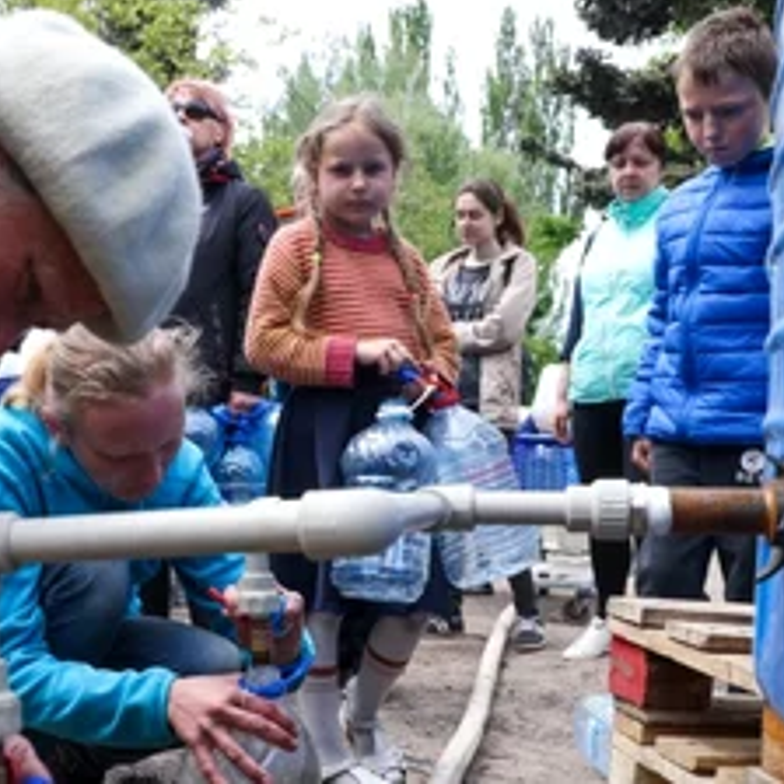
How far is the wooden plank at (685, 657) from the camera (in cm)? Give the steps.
Edges: (612, 635), (756, 677)
Real size ≈ 24.1 cm
Size in pixels = √((756 − 612)² + (677 − 635)²) = 150 px
Focal length ≈ 1710 px
Distance from the camera = focal length × real size ÷ size in pixels = 1710 × 24.1 ÷ 150 = 274.7 cm
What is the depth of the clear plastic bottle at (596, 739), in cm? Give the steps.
Edges: (608, 693), (602, 777)
Real size ≈ 17.3 cm
Size in pixels = √((608 − 602)² + (777 − 693)²) = 84 px
Distance from the camera = focal length × real size ÷ size in pixels = 1710 × 17.3 ÷ 84 = 352.2 cm
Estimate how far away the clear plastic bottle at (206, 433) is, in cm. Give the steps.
Edges: (187, 410), (221, 454)
Real size ≈ 14.8 cm
Size in pixels = √((221 − 187)² + (454 − 410)²) = 56 px
Distance from the camera = focal length × real size ÷ size in pixels = 1710 × 14.8 ÷ 56 = 451.9 cm
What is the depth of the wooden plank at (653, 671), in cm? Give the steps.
Edges: (608, 655), (710, 701)
Real size ≈ 19.4 cm
Size in pixels = √((710 − 608)² + (701 − 655)²) = 112 px
Distance from the camera = focal length × real size ÷ size in pixels = 1710 × 19.4 ÷ 112 = 296.2 cm
